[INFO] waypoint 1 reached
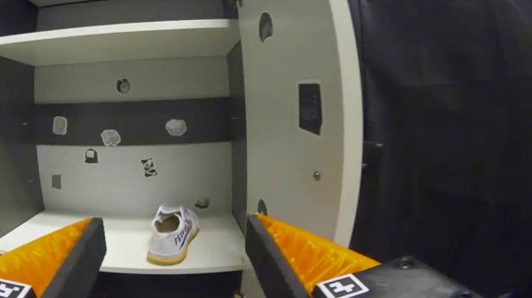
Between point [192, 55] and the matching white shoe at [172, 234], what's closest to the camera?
the matching white shoe at [172, 234]
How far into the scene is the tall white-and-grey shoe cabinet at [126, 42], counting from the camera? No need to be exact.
438 mm
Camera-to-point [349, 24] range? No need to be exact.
176 mm
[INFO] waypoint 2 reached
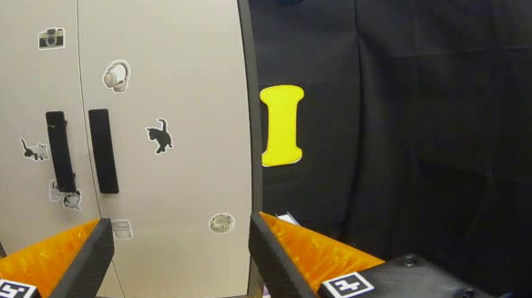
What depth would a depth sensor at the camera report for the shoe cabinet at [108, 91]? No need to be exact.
367 mm
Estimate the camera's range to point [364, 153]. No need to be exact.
1261 mm
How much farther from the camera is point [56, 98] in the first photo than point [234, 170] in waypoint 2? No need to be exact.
110 mm
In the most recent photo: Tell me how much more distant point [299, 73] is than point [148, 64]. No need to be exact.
710 mm
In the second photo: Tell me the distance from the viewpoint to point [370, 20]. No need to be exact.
1087 mm
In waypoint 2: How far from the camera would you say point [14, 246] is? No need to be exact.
377 mm
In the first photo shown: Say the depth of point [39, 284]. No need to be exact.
72 mm
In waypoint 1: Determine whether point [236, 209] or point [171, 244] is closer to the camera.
point [171, 244]
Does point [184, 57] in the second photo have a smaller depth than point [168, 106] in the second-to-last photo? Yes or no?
yes
